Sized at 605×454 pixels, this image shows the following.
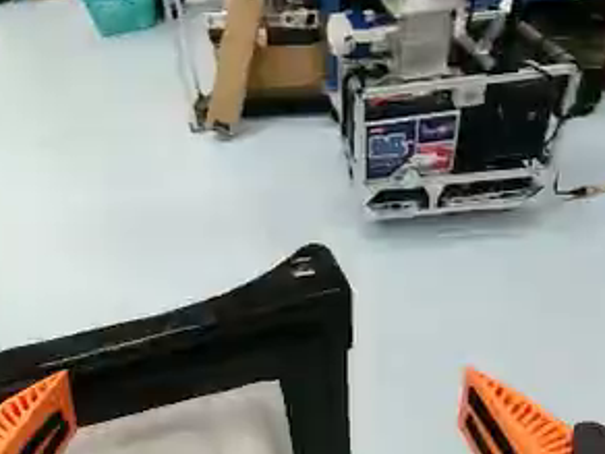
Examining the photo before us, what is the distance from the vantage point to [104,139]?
7.795 feet

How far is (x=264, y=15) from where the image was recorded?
220.9 centimetres

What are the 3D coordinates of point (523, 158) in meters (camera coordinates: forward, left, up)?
(1.477, -0.618, 0.188)

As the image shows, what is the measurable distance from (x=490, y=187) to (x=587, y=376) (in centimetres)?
61.7

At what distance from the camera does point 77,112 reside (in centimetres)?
270.9

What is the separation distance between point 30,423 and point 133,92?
3.015 metres

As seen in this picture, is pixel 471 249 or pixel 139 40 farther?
pixel 139 40

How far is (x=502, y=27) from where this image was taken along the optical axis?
51.00 inches

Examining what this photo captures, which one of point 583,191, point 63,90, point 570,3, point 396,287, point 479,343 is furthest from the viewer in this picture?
point 63,90

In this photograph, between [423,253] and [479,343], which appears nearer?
[479,343]

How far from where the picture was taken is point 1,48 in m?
4.145

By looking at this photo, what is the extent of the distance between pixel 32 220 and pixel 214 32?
109.9cm

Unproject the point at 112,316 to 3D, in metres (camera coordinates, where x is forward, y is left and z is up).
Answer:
(1.366, 0.546, -0.256)

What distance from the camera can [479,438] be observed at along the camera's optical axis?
0.163 metres

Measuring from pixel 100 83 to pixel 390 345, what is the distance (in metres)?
2.660

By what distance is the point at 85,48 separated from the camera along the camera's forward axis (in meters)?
3.814

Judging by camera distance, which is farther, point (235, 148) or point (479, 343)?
point (235, 148)

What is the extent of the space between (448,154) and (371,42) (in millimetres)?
376

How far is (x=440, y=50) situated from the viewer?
1.481 metres

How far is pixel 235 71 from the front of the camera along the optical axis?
2133 millimetres

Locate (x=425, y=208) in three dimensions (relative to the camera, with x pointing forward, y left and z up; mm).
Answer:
(1535, -366, 52)

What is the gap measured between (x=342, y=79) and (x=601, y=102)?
1.279 m

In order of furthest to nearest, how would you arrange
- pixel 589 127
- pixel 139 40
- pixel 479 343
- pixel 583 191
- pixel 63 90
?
pixel 139 40
pixel 63 90
pixel 589 127
pixel 583 191
pixel 479 343
